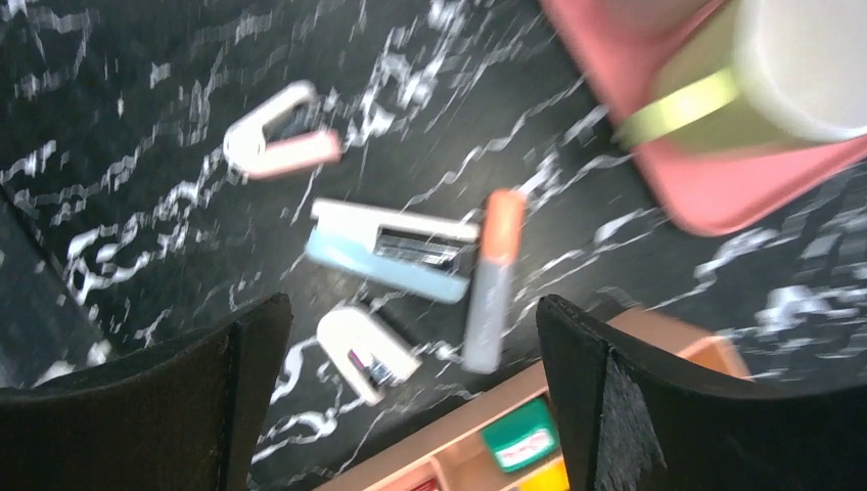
Input: The distance from the gripper fingertips to the yellow-green cup at pixel (x=760, y=87) is what?
Output: 16.7 centimetres
Input: The distance from the gripper fingertips to the highlighter pen at pixel (x=507, y=202) is what?
Output: 14.9 centimetres
Input: The distance from the gripper fingertips to the white stapler at pixel (x=368, y=353) is what?
Output: 14.2 centimetres
